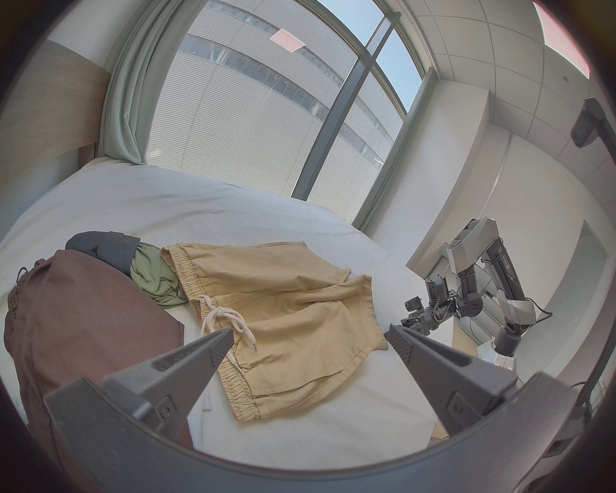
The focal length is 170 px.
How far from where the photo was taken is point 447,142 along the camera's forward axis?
1411 millimetres

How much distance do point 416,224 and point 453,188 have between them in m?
0.622

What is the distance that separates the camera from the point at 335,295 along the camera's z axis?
0.395 m

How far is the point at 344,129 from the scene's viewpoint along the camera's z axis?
1371 mm

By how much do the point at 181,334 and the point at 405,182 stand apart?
91.87 inches

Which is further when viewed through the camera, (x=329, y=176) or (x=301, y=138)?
(x=329, y=176)

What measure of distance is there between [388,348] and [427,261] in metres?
2.436

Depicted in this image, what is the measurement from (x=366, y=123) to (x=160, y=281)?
2034mm

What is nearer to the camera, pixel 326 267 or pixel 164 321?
pixel 164 321

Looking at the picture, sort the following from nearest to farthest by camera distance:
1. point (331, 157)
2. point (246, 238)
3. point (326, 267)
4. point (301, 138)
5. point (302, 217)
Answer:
1. point (246, 238)
2. point (326, 267)
3. point (302, 217)
4. point (301, 138)
5. point (331, 157)

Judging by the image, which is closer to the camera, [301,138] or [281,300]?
[281,300]

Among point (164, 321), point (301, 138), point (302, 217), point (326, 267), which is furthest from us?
point (301, 138)

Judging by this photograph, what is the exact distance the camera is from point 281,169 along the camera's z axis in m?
1.391

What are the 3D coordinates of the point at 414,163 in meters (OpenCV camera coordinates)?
(1.329, -1.028, 1.708)

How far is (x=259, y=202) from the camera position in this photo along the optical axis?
2.945ft

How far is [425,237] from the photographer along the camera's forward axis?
5.647 feet

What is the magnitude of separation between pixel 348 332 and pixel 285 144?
143.5 cm

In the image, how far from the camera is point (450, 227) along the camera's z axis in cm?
193.8

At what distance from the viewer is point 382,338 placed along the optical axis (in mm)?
363

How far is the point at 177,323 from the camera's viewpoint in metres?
0.189

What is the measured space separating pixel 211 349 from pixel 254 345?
0.183 metres

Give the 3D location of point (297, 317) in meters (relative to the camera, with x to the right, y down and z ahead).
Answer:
(-0.020, 0.136, 0.302)

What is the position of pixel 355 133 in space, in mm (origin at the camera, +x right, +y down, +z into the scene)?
(492, -1159, 1461)
